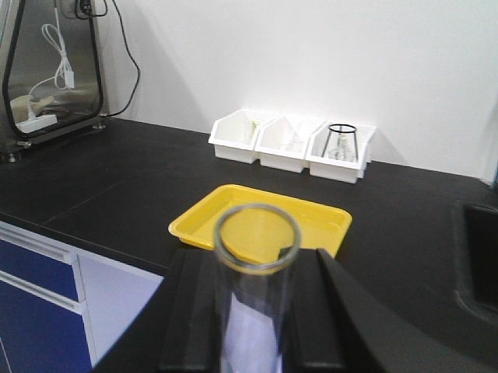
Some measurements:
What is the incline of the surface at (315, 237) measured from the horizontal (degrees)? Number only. 5
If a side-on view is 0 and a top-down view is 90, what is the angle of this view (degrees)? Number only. 26
